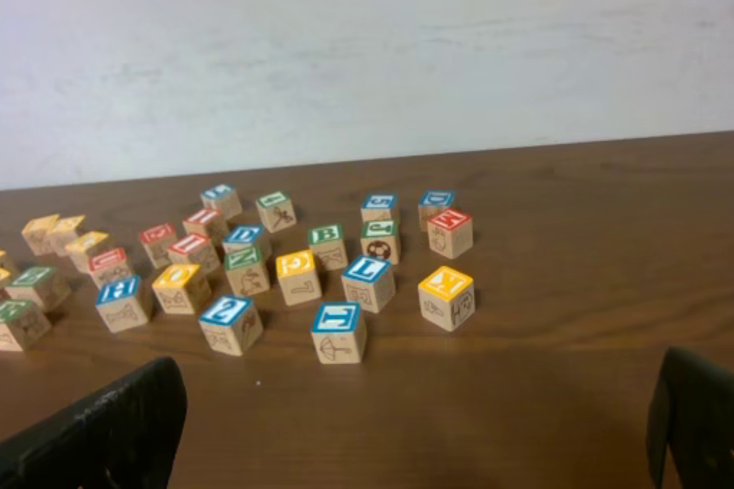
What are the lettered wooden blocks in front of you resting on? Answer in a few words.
A dark brown wooden surface

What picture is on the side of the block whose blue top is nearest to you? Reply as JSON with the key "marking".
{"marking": "umbrella"}

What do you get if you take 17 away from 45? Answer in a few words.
Twenty-eight

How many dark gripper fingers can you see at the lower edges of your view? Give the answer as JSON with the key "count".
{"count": 2}

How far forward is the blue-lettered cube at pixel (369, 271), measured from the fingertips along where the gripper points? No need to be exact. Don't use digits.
Two hundred forty-two millimetres

